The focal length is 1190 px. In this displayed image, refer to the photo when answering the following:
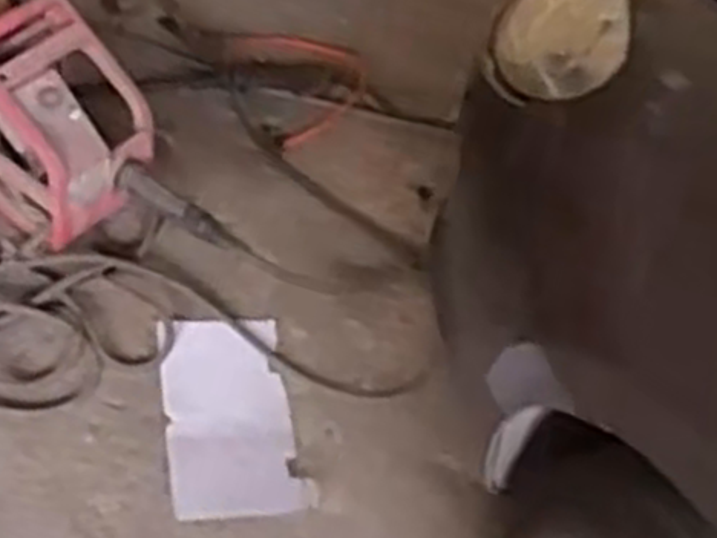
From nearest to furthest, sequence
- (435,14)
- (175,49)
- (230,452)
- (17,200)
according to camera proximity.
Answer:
(230,452)
(17,200)
(175,49)
(435,14)

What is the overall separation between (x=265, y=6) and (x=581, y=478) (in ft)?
4.903

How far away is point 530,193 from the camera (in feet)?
4.069

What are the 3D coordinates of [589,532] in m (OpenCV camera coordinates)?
(0.207, 0.239, 1.123)

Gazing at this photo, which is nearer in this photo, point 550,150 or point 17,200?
point 550,150

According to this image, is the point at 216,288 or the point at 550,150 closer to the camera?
the point at 550,150

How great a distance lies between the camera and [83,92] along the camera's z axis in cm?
172.2

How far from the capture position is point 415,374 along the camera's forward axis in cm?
175.0

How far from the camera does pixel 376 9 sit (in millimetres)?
2379

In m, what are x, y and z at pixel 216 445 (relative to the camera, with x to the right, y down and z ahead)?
(-0.192, 0.239, 1.610)

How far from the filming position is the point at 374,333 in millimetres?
1803

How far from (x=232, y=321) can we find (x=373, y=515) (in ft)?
1.182

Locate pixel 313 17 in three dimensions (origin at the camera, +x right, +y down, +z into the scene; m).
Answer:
(-0.091, -0.505, 2.397)

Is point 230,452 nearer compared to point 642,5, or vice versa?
point 642,5

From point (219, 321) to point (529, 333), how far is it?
2.140 ft

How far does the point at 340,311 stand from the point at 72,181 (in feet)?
1.490

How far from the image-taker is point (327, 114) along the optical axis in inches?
82.77

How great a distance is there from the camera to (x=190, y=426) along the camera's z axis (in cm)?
162.0

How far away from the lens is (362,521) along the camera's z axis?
155.7 cm

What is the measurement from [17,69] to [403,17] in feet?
3.178

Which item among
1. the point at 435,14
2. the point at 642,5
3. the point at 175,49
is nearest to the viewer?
the point at 642,5

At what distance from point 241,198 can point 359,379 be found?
39.1 cm

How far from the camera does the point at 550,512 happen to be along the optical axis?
1.205m
